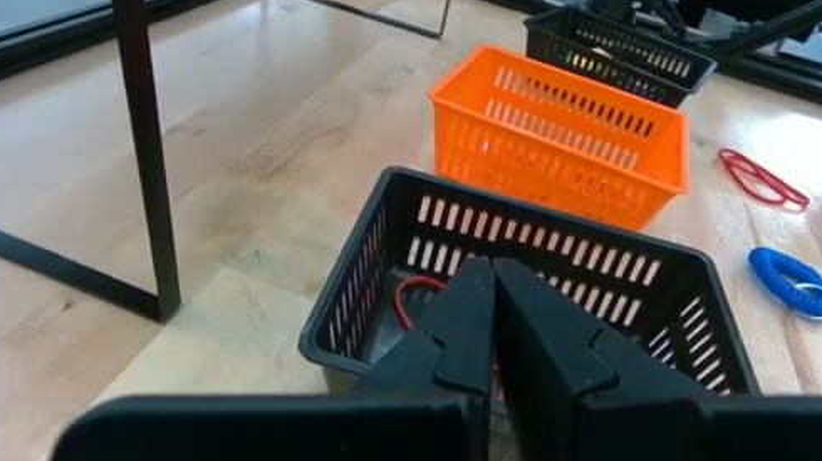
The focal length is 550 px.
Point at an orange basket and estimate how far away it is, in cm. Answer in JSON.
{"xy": [593, 134], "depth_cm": 39.5}
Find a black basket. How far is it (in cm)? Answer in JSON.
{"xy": [619, 67], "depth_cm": 45.2}
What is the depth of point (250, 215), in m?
0.290
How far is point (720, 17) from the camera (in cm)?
88.2
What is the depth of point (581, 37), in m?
0.557
